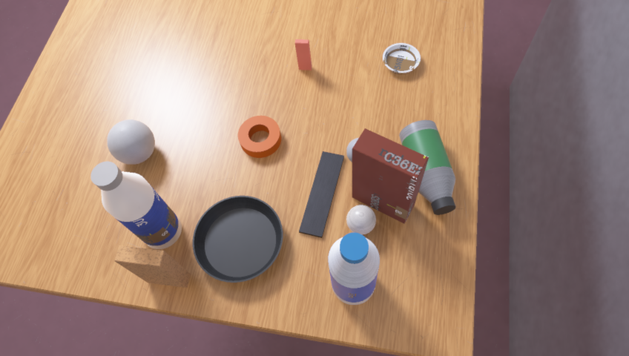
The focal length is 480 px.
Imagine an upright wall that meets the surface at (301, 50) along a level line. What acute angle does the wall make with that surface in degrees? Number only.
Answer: 0
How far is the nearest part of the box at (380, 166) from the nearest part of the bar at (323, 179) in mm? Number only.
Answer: 26
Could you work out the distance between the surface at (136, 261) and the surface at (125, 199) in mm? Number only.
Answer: 73
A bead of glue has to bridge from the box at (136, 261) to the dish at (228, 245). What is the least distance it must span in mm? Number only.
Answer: 17
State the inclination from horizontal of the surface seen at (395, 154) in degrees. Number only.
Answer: 0
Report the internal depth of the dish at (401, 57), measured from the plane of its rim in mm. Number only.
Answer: 10
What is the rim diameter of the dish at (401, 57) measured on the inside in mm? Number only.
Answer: 55
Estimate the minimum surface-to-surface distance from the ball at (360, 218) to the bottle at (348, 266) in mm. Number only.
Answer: 33
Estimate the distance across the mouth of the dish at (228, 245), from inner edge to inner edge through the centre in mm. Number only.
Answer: 119
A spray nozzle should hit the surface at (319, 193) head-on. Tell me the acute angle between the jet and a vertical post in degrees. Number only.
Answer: 0
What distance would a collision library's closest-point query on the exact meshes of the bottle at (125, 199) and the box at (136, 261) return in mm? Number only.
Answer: 29
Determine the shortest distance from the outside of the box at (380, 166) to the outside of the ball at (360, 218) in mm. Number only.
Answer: 10
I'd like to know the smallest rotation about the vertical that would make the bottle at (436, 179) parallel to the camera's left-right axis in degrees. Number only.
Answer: 79
